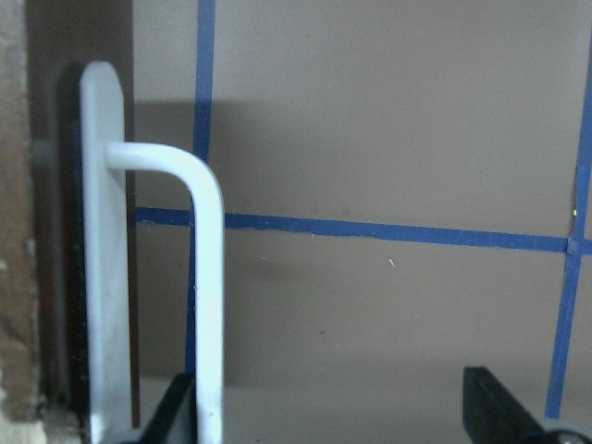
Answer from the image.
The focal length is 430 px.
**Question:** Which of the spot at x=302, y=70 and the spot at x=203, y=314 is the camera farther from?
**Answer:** The spot at x=302, y=70.

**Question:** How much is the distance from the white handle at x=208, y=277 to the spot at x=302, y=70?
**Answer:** About 17.1 cm.

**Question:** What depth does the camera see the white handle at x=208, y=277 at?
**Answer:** About 12.7 cm.

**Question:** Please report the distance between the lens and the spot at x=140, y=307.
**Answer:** About 27.0 cm.

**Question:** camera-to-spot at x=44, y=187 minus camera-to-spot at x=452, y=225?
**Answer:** About -15.6 cm.

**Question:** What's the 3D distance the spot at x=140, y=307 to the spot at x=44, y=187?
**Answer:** About 17.3 cm.

